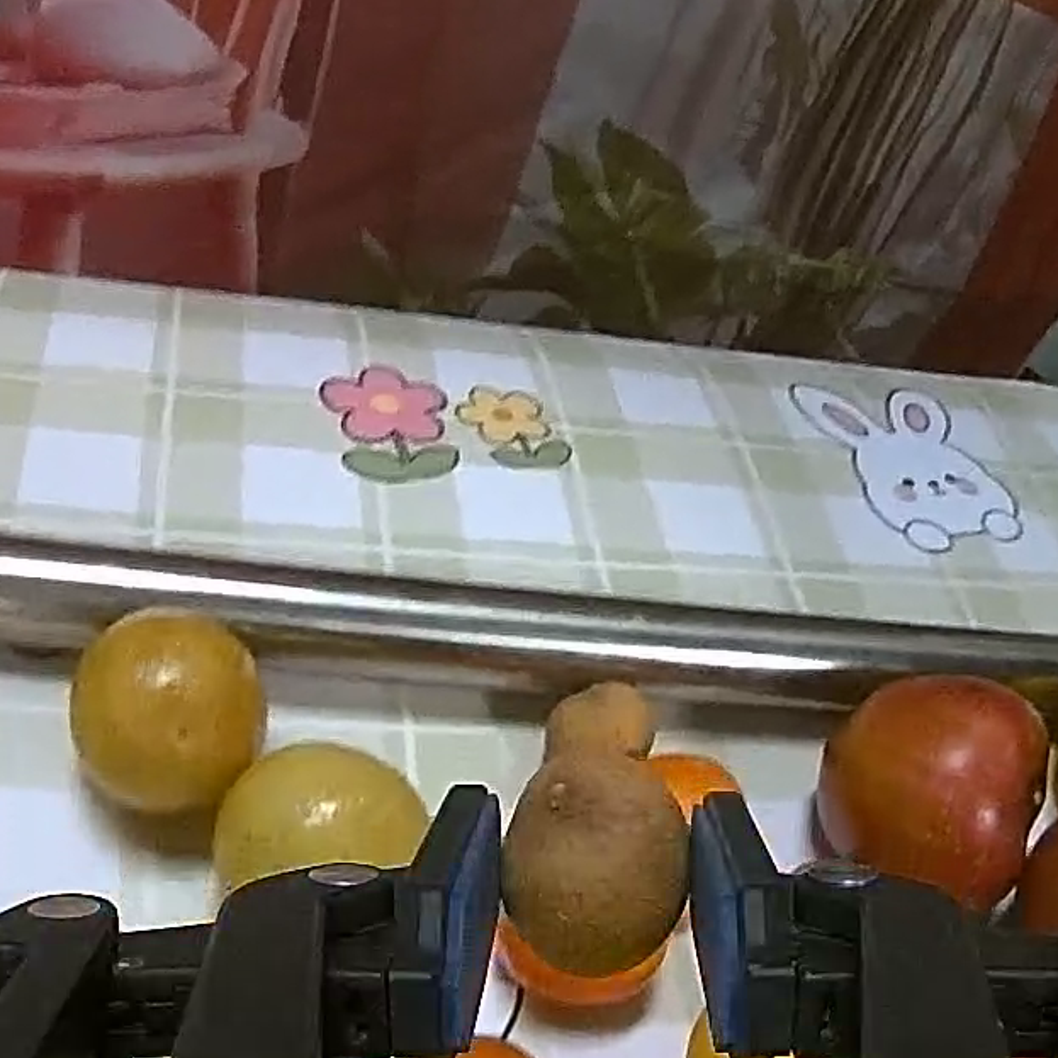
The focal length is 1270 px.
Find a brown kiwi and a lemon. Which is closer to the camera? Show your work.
Brown kiwi: at (596, 836), depth ≈ 13.8 cm
Lemon: at (304, 805), depth ≈ 24.2 cm
Comparison: 13.8 < 24.2
Closer to the camera: brown kiwi
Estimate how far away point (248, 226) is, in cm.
58.1
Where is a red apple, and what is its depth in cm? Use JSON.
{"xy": [936, 766], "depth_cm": 29.0}
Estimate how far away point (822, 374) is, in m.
0.493
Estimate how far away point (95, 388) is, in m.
0.363
